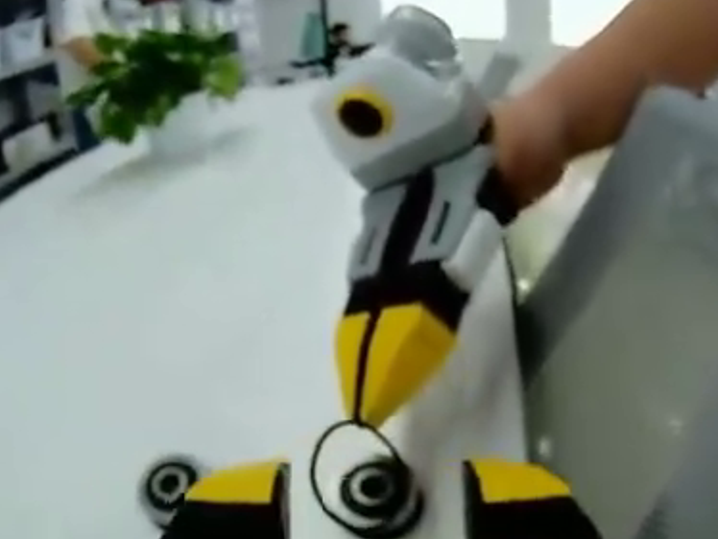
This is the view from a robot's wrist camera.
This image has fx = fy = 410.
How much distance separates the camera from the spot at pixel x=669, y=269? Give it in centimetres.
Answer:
The camera is 17 centimetres from the spot at pixel x=669, y=269.
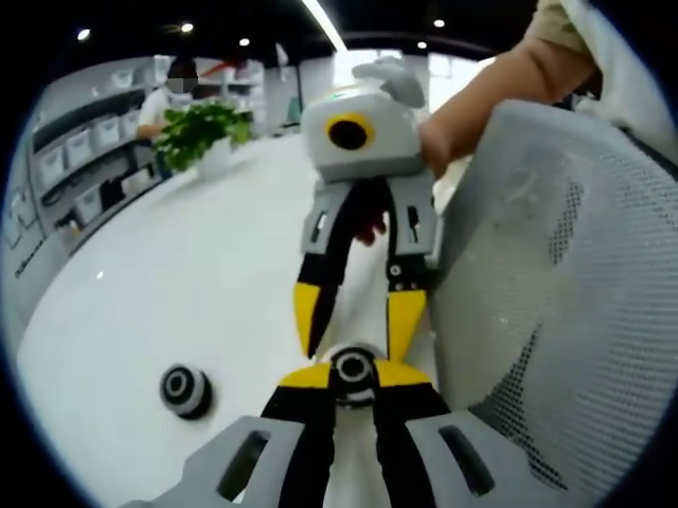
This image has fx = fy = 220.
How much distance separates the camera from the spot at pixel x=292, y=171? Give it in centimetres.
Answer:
The camera is 53 centimetres from the spot at pixel x=292, y=171.
